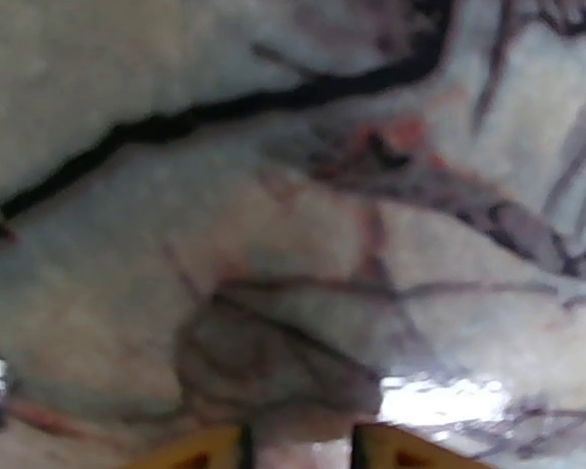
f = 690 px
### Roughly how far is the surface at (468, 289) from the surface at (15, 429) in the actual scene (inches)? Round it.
roughly 3 in

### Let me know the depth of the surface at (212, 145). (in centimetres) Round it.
8 cm, roughly.

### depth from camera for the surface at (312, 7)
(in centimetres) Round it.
Around 8 cm.

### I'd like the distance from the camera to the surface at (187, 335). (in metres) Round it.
Depth: 0.09 m.

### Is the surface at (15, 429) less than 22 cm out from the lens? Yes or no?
Yes

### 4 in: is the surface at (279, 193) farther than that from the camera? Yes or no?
No

